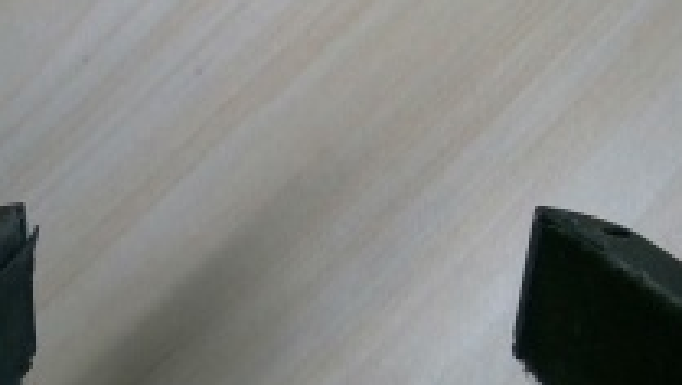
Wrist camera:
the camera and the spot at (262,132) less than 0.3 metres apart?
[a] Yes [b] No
[a]
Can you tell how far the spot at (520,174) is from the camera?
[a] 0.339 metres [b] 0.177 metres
[b]
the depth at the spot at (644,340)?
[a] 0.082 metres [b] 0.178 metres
[a]
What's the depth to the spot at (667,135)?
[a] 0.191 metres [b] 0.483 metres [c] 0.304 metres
[a]
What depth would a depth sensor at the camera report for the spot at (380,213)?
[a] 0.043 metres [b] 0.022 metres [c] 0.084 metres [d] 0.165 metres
[d]
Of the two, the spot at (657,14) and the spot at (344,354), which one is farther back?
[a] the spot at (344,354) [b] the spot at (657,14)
[b]
